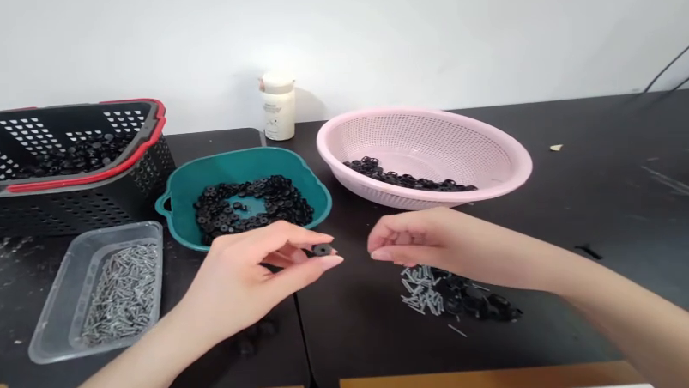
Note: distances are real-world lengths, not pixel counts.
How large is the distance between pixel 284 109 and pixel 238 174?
201 mm

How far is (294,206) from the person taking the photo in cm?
41.5

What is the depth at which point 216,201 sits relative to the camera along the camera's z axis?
425 mm

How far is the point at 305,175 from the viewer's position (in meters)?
0.421

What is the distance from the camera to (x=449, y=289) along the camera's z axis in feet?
1.268

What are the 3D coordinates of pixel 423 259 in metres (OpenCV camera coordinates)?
(0.058, 0.068, 0.267)

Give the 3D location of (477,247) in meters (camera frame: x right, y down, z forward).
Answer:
(0.088, 0.047, 0.244)

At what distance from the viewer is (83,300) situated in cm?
27.4

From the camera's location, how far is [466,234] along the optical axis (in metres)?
0.248

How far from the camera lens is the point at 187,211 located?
1.205ft

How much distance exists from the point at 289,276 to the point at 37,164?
557 millimetres

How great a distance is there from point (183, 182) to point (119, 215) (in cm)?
10.7

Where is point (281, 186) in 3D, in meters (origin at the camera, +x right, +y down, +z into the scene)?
(-0.102, -0.013, 0.449)

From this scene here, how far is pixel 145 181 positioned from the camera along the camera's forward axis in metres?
0.327

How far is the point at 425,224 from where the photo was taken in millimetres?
259
